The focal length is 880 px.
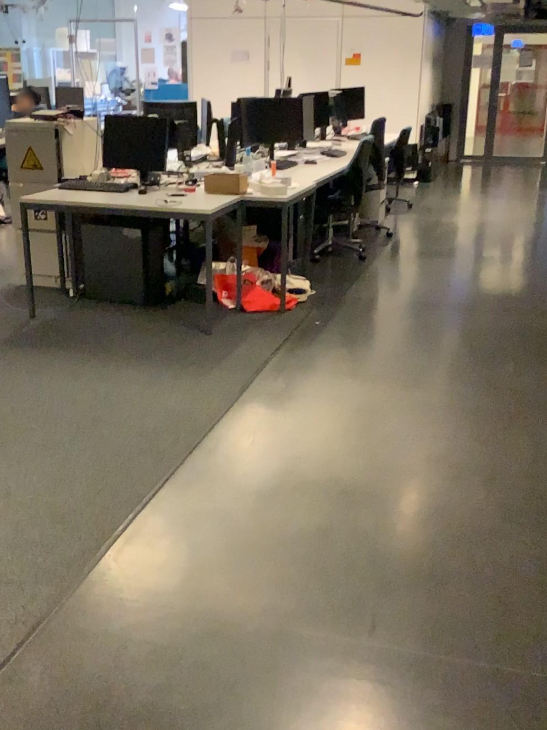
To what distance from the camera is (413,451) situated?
3.57 m

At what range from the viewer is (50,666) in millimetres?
2257

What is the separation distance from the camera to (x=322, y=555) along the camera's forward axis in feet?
9.22

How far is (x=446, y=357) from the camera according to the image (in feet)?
15.5

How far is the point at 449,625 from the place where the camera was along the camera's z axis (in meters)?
2.46

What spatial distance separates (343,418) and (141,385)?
1017mm

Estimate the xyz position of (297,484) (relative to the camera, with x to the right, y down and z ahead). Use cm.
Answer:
(9, 45, 327)

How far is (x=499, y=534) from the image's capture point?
9.63ft

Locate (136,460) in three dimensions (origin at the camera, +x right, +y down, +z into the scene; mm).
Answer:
(-538, 376, 3437)

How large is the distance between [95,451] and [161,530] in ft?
2.27

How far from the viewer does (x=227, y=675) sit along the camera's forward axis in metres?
2.25

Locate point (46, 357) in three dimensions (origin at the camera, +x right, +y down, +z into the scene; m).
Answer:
(-1.21, -0.04, 4.62)

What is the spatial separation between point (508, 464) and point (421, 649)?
4.19 ft

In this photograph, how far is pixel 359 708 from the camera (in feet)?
7.00

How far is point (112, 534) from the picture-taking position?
2.89m
